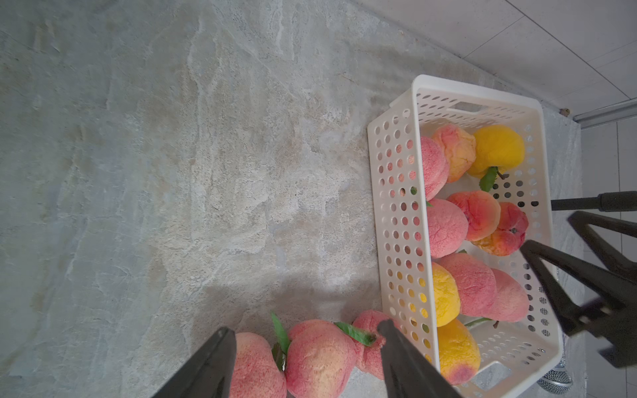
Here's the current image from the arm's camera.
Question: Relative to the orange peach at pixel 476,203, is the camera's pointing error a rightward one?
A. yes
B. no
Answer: B

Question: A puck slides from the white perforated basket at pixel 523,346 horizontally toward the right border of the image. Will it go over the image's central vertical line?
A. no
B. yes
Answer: A

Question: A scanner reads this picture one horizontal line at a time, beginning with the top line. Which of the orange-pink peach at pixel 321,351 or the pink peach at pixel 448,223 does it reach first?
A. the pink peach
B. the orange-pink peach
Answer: A

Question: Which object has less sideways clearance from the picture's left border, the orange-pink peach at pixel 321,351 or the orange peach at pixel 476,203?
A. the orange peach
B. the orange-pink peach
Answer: B

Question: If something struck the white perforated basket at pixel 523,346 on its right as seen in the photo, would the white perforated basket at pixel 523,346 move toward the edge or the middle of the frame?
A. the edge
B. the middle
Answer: B

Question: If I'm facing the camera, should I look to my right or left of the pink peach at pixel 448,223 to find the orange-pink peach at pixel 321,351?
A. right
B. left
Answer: A

